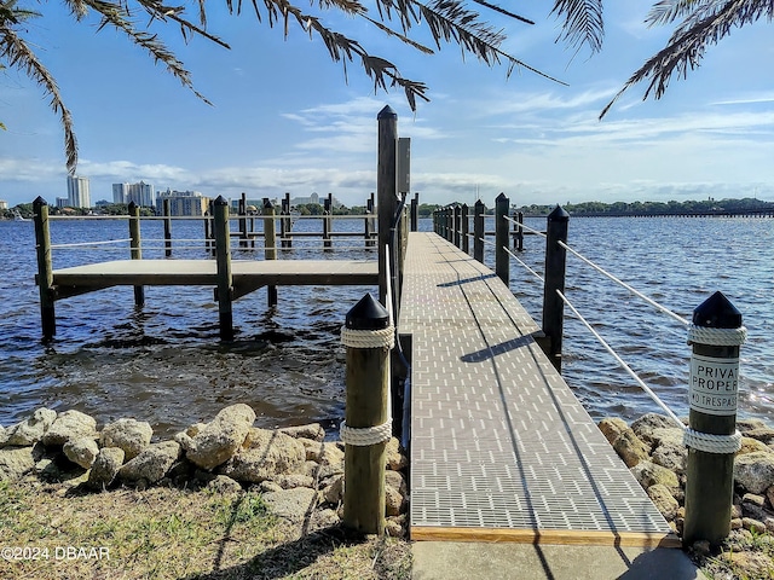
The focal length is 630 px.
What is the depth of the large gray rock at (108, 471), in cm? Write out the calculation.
Endpoints: (115, 447), (96, 490)
Real size ≈ 29.5 cm
Apparent size = √((115 - 96)² + (490 - 447)²) = 47 px
Distance from the camera = focal length · real size / apparent size = 630 · 29.5 / 47 = 395.4 cm
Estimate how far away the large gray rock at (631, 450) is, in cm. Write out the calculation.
Endpoints: (623, 430), (647, 460)
Real size ≈ 29.5 cm
Apparent size = √((647 - 623)² + (460 - 430)²) = 38 px
Distance from the camera = focal length · real size / apparent size = 630 · 29.5 / 38 = 489.1 cm
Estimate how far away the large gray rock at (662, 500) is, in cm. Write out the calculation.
Endpoints: (651, 485), (675, 518)
Real size ≈ 22.9 cm
Apparent size = √((675 - 651)² + (518 - 485)²) = 41 px
Distance from the camera = focal length · real size / apparent size = 630 · 22.9 / 41 = 351.9 cm
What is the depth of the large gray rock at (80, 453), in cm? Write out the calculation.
Endpoints: (62, 450), (99, 450)
Real size ≈ 25.8 cm
Apparent size = 99 - 62 = 37 px
Distance from the camera = focal length · real size / apparent size = 630 · 25.8 / 37 = 439.3 cm
